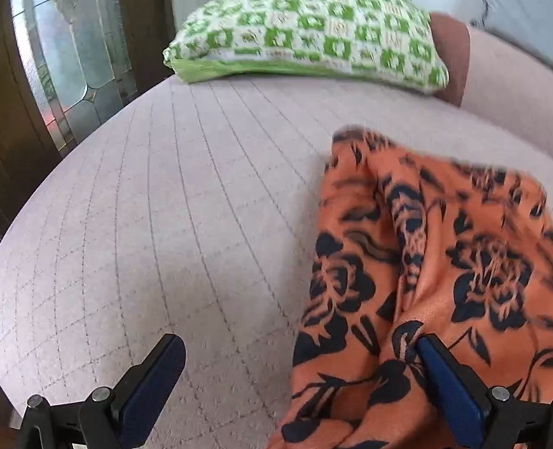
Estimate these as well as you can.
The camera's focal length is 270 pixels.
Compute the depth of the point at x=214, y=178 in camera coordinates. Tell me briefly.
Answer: 9.8 inches.
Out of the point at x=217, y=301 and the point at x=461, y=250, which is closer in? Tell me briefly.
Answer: It's the point at x=461, y=250.
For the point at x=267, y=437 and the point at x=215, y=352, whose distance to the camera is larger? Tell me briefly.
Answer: The more distant is the point at x=215, y=352.
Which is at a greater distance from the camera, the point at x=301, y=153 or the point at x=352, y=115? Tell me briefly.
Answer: The point at x=352, y=115 is further away.
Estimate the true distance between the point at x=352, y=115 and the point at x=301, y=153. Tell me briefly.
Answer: About 5.2 inches apart.
